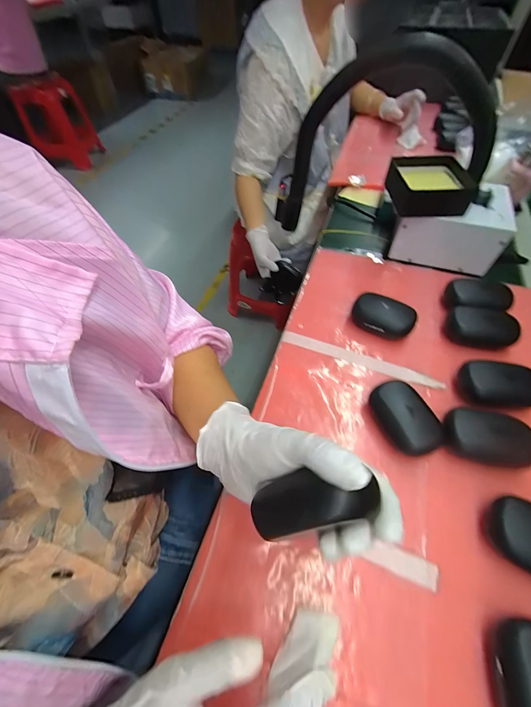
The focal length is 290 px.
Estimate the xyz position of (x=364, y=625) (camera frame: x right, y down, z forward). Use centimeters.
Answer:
(8.3, 22.6, 23.9)

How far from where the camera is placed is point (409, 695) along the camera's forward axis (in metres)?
0.22

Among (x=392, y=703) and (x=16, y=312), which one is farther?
(x=392, y=703)

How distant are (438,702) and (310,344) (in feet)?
1.12

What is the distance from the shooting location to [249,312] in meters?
1.41

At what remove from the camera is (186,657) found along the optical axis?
18.2 centimetres

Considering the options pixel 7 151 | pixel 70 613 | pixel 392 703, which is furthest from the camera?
pixel 392 703

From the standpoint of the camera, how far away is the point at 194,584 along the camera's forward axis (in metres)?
0.26

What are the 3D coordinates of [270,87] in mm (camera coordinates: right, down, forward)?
(12, -641, 691)

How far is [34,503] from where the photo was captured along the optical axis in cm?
16.8

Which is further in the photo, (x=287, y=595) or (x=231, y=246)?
(x=231, y=246)

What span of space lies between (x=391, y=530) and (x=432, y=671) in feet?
0.54

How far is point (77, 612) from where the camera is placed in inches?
6.86

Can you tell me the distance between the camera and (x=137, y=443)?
0.698 ft

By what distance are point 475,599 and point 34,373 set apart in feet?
1.21

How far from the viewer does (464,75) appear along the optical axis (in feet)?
1.16

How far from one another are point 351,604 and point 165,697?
15.4cm

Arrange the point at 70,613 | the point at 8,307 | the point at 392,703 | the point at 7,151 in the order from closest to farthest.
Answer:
the point at 8,307 < the point at 7,151 < the point at 70,613 < the point at 392,703

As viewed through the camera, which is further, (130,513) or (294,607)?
(294,607)

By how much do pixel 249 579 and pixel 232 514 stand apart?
0.05 m

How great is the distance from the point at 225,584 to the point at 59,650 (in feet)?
0.41

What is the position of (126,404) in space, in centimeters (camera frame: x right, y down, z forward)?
(-10.1, 3.7, 20.8)

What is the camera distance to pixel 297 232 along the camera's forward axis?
0.97 m
